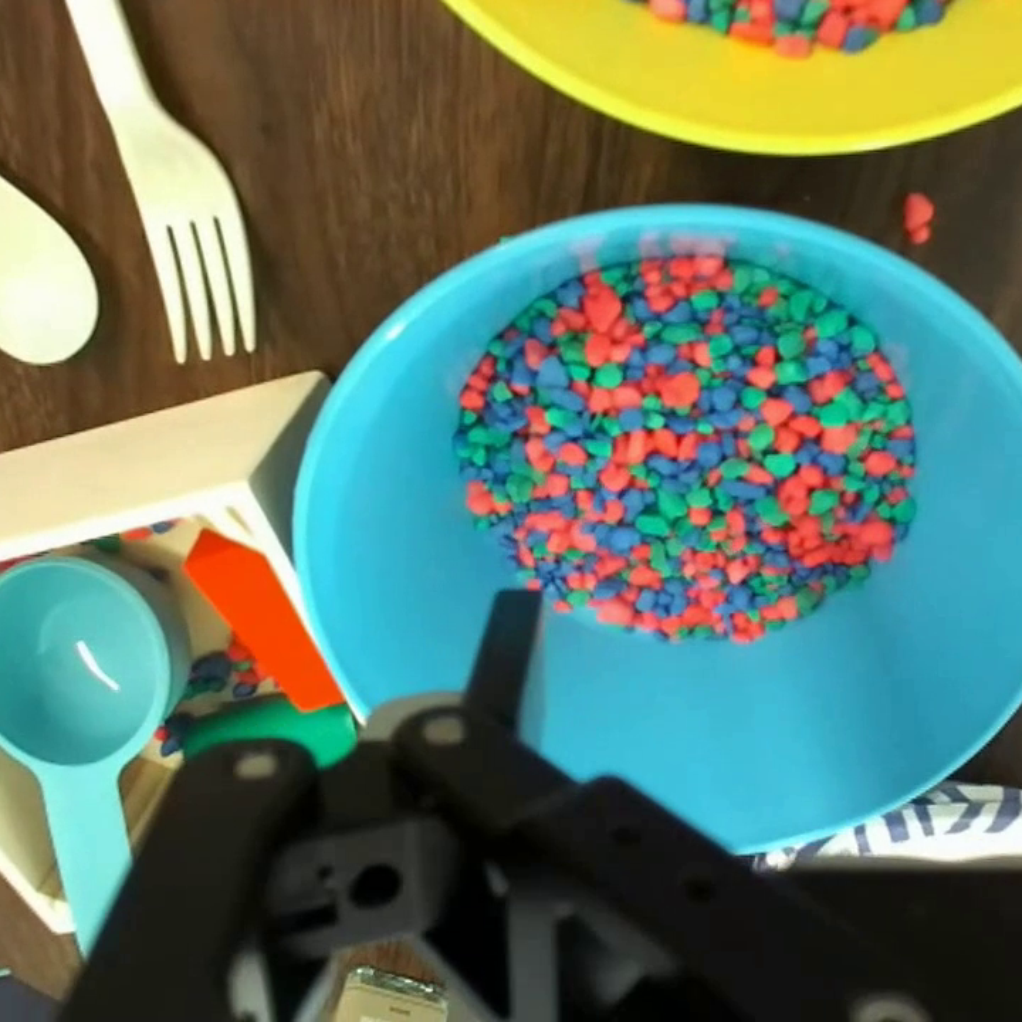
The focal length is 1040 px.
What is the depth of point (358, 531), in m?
0.247
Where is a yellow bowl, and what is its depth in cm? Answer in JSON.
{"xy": [666, 75], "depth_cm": 19.2}
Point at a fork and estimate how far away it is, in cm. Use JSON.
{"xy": [180, 182], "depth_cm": 25.4}
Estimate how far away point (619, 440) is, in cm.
26.8
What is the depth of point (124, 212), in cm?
26.3
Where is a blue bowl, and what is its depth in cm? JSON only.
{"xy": [785, 733], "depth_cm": 28.7}
